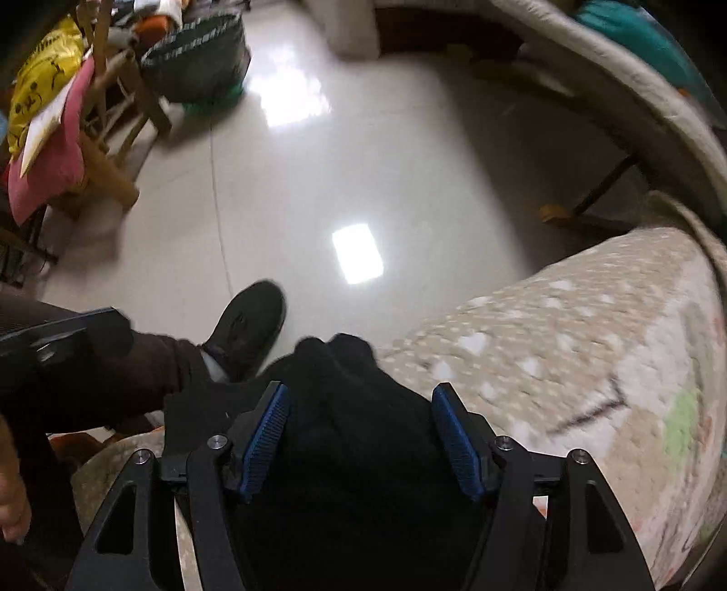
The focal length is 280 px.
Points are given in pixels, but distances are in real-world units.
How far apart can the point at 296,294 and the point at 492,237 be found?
0.388 metres

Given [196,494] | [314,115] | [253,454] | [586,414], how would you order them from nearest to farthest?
[196,494]
[253,454]
[586,414]
[314,115]

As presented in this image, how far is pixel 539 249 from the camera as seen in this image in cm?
49.4

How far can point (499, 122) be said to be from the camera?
0.557 meters

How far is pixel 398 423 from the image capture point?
9.5 centimetres

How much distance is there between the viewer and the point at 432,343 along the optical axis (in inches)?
5.93

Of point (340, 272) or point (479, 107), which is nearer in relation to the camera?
point (340, 272)

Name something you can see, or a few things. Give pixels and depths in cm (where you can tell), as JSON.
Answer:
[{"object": "pants", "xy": [358, 400], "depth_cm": 10.1}, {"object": "wooden chair", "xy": [105, 136]}]

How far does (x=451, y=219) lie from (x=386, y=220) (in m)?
0.127

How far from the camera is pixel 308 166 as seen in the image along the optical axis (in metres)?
0.508

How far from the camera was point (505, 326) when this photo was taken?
0.483 feet

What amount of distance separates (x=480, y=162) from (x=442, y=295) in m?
0.343

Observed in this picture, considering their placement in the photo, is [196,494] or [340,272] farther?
[340,272]

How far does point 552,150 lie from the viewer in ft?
1.812

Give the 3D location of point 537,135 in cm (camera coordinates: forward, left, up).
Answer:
(55.9, -51.3, 51.1)

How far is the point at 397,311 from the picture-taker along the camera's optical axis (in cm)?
46.3

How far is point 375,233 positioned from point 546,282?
0.357m

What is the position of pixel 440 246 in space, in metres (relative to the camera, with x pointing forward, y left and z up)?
(0.486, -0.147, 0.122)
